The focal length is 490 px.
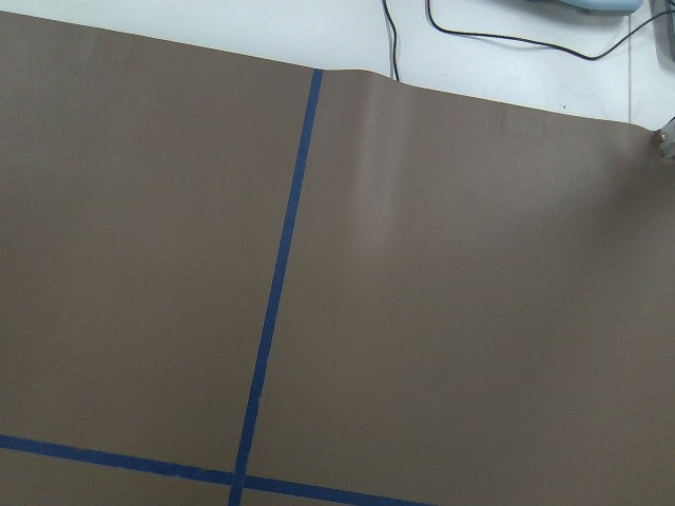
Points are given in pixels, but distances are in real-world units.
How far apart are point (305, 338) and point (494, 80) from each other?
1.433 feet

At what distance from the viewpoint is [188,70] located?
0.50 meters

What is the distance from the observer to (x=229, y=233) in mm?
461

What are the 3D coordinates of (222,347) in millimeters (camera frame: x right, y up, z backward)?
(-103, -81, -435)

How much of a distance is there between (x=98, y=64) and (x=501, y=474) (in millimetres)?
547

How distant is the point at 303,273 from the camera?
0.46 m

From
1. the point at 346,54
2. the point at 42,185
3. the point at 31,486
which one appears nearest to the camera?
the point at 31,486

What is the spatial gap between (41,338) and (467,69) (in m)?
0.58

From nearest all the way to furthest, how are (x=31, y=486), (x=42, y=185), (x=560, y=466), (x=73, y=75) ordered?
1. (x=31, y=486)
2. (x=560, y=466)
3. (x=42, y=185)
4. (x=73, y=75)

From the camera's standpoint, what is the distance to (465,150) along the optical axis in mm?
500

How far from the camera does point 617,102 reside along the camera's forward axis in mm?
650

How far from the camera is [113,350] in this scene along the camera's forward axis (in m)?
0.43

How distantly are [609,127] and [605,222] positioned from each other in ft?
0.35

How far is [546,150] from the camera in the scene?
506 millimetres

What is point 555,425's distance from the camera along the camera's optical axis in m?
0.44

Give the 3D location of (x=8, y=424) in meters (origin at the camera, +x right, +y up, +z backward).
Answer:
(-0.275, -0.141, -0.407)

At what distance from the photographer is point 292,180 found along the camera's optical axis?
0.48 m

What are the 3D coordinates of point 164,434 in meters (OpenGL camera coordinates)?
(-0.147, -0.151, -0.414)

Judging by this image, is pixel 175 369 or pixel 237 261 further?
pixel 237 261

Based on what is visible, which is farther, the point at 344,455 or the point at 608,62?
the point at 608,62

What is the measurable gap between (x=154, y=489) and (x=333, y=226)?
0.27 meters

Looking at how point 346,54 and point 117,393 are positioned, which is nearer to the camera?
point 117,393

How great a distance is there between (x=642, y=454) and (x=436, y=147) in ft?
1.13
